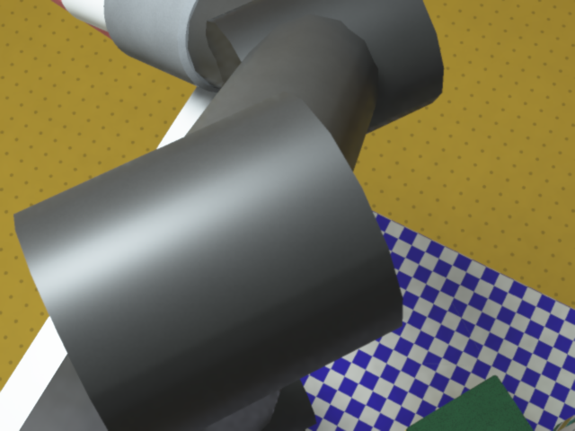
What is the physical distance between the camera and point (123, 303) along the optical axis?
0.251 meters

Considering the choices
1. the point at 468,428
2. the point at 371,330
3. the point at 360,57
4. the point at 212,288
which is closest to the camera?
the point at 212,288

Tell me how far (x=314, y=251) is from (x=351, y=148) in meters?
0.116

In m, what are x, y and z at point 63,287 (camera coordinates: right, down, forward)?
(-0.060, 0.019, 0.253)

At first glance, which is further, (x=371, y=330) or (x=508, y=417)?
(x=508, y=417)

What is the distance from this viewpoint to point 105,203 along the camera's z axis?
267 mm

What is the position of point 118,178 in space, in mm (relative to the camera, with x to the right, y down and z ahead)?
(-50, -11, 277)

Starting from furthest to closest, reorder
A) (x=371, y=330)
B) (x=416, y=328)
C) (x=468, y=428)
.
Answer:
(x=416, y=328) > (x=468, y=428) > (x=371, y=330)

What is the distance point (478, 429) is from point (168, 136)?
0.380 meters

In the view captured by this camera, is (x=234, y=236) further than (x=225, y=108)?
No

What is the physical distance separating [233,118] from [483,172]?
140.8 centimetres

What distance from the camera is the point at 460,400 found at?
0.784m

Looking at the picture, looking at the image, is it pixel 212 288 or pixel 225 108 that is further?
pixel 225 108

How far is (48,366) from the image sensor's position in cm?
51.9

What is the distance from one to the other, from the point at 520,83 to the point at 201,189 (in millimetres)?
1538

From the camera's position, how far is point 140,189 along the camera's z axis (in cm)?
26.9

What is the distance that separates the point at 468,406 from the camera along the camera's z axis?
2.567 feet

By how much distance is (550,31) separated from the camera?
175.6 cm

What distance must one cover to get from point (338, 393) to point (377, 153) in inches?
35.13

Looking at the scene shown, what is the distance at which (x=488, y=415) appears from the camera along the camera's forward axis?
2.559ft

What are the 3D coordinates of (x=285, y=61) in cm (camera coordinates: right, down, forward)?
(-0.1, -6.2, 38.3)

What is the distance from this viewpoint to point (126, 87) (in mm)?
1709

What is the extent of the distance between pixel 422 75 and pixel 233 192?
0.719ft
